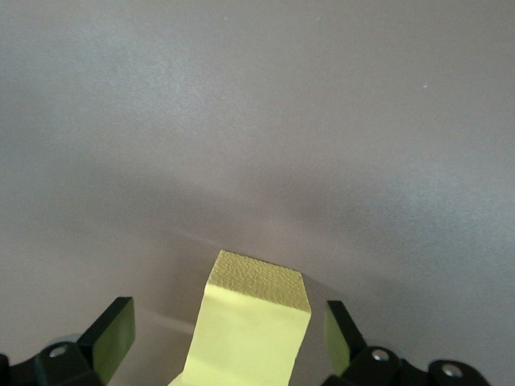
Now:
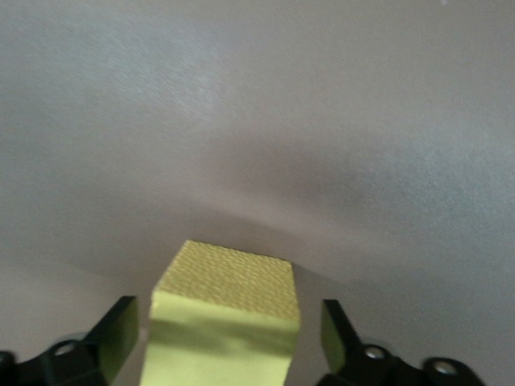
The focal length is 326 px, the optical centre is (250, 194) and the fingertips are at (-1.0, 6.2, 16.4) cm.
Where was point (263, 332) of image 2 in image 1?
[284, 319]
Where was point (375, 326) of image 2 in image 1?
[365, 329]
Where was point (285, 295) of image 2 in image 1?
[299, 295]
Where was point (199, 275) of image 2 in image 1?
[235, 276]
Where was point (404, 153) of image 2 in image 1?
[393, 193]
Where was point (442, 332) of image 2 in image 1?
[419, 338]
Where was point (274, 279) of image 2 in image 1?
[289, 283]
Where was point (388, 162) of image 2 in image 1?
[381, 199]
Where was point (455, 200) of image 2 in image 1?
[430, 232]
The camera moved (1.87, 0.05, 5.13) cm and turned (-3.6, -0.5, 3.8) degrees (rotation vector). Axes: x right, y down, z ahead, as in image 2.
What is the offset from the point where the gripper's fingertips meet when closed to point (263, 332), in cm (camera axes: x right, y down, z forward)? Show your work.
Same point in image 1: (284, 319)
Lens distortion: small
Without the rotation = (284, 319) rotated by (3.6, 0.5, -3.8) degrees = (293, 294)
Parallax in y = 294 - 332 = -38 px
Pixels from centre = 294 - 194 = 100 px
Depth = (focal length * move down - pixels from centre * move ahead) / parallax = (326 * 0.05 - 100 * 5.13) / (-38) = (16.3 - 513) / (-38) = -496.7 / (-38) = 13.1 cm
Right of the camera = (x - centre x) * depth / focal length = (263 - 250) * 13.1 / 326 = 0.5 cm
Down from the camera = (y - centre y) * depth / focal length = (332 - 194) * 13.1 / 326 = 5.5 cm
Offset = (right, down, depth) - fingertips = (0.5, 5.5, 13.1) - (-1.0, 6.2, 16.4) = (1.5, -0.7, -3.3) cm
Between the fingers? maybe
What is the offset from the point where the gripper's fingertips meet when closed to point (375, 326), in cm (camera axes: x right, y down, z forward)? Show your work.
Same point in image 1: (365, 329)
Lens distortion: small
Without the rotation = (365, 329) rotated by (3.6, 0.5, -3.8) degrees = (373, 298)
Parallax in y = 298 - 326 = -28 px
Pixels from centre = 298 - 194 = 104 px
Depth = (focal length * move down - pixels from centre * move ahead) / parallax = (326 * 0.05 - 104 * 5.13) / (-28) = (16.3 - 533.52) / (-28) = -517.22 / (-28) = 18.5 cm
Right of the camera: about 7.2 cm
Down from the camera: about 7.6 cm
Offset = (right, down, depth) - fingertips = (7.2, 7.6, 18.5) - (-1.0, 6.2, 16.4) = (8.2, 1.4, 2.1) cm
Between the fingers? no
